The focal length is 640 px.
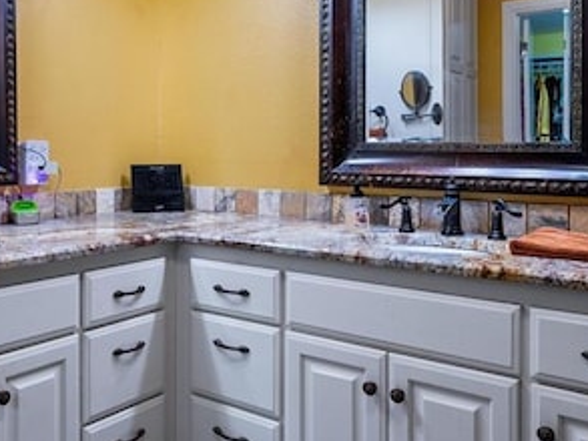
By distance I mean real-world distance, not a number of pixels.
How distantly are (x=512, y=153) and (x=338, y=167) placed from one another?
0.56m

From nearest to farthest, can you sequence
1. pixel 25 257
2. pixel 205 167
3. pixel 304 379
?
pixel 25 257
pixel 304 379
pixel 205 167

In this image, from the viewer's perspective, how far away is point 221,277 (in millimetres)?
1961

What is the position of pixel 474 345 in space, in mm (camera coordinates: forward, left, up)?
(1637, -398, -279)

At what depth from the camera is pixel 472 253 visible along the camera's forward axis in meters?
1.77

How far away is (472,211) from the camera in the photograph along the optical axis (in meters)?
2.18

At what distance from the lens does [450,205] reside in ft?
6.98

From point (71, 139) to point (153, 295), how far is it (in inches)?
31.3

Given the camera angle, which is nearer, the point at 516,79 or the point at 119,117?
the point at 516,79

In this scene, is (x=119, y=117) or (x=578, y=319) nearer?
(x=578, y=319)

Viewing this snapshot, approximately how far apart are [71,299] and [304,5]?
55.7 inches

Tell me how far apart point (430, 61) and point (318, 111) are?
1.42 feet

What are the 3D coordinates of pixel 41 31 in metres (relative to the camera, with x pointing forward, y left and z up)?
(2.20, 0.94, 0.70)

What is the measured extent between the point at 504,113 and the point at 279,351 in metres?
1.00

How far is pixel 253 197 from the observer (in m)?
2.58

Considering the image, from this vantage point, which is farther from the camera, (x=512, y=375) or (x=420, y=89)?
(x=420, y=89)

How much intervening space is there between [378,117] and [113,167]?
1.07 metres

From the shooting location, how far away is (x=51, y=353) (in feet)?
5.40

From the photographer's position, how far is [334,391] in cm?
182

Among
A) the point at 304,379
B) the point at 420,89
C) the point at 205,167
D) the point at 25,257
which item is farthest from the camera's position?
the point at 205,167

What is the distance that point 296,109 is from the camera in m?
2.47

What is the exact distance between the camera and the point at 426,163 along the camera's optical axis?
2.23 meters

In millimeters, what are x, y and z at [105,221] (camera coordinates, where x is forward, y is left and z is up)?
(2254, 685, -6)
